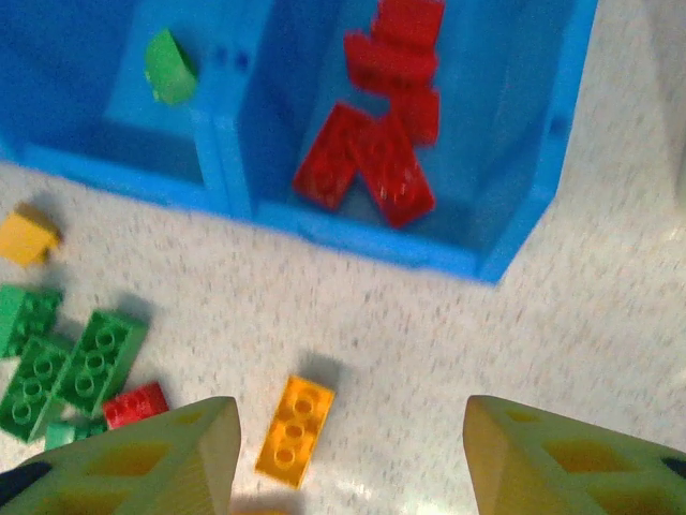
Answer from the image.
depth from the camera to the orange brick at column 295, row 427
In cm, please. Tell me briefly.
Close to 26.3 cm.
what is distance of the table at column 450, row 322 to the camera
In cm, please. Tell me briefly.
Maybe 28.0 cm.
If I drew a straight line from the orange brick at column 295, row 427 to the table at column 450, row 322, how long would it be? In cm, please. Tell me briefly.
Approximately 12.1 cm.
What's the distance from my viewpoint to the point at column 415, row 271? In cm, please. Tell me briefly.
Approximately 28.5 cm.
